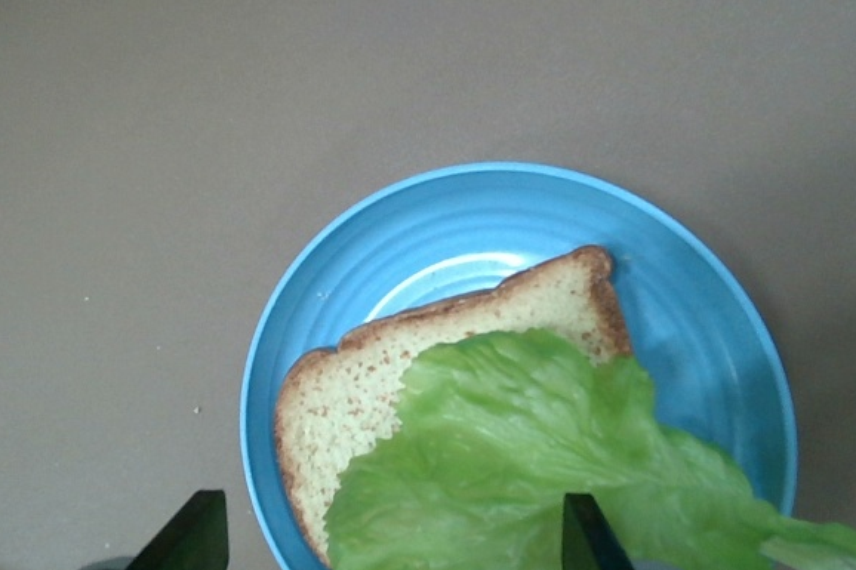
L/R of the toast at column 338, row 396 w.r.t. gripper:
left
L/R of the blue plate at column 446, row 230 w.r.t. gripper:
right
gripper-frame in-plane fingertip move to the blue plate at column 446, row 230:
right by 14 mm, then up by 79 mm
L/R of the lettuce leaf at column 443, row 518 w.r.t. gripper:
right
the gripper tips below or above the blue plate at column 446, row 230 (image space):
below
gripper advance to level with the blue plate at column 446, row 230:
69 mm
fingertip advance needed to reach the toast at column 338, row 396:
60 mm
